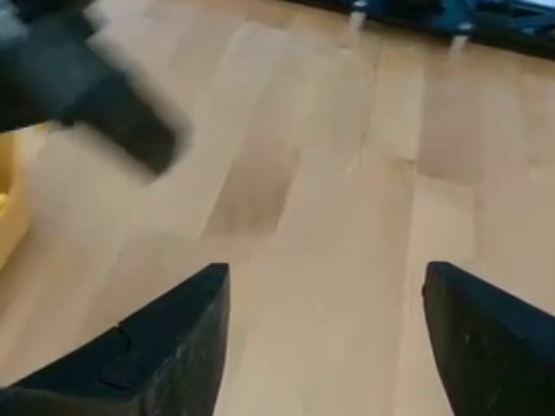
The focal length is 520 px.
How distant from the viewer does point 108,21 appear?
500 mm

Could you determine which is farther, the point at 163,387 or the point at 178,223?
the point at 178,223

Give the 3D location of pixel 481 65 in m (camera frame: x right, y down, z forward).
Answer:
(0.204, -0.142, 0.512)

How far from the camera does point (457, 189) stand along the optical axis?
16.10 inches

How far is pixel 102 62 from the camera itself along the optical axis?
0.445 ft

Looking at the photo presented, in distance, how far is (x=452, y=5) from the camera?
52.4 cm

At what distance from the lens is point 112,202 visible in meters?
0.37

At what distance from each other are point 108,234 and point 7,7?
0.22 meters

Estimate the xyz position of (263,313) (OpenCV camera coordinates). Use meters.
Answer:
(-0.008, 0.066, 0.330)

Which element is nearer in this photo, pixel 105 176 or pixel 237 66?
pixel 105 176

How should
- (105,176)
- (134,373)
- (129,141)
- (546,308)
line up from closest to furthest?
(134,373) < (129,141) < (546,308) < (105,176)

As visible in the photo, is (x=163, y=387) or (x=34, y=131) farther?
(x=34, y=131)

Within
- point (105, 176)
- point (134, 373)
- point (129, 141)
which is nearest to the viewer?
point (134, 373)

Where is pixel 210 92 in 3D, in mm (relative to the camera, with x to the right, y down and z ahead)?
(-58, -100, 451)

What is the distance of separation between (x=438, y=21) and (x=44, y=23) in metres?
0.46

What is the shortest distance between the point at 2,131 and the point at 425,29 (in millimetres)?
440

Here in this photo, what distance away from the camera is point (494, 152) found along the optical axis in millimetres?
437

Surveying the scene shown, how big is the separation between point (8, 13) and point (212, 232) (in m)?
0.23

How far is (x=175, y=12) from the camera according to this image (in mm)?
520

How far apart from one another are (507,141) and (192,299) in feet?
1.41

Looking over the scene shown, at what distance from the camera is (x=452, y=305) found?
9.0 centimetres

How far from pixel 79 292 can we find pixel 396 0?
1.347ft

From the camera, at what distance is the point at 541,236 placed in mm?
387
